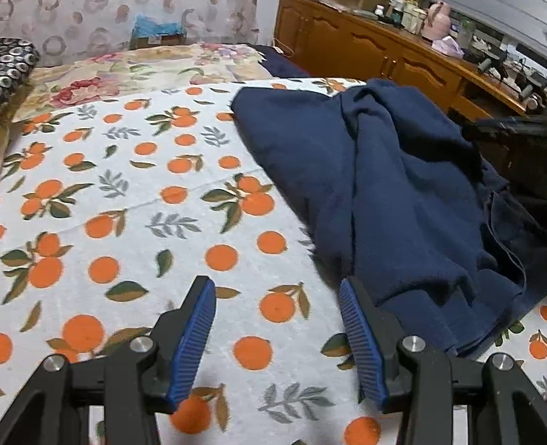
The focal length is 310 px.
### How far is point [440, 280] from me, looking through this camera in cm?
16.4 centimeters

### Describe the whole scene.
A dark navy piece of clothing lies loosely spread over a white sheet printed with orange fruit and grey-green leaves. Two gripper fingers with blue pads reach in from the bottom of the view. Wooden furniture with small items on top stands in the background at the upper right.

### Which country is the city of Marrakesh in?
Marrakesh is in Morocco.

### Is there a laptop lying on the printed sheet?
No, there is no laptop on the sheet.

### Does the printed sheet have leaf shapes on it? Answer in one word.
Yes

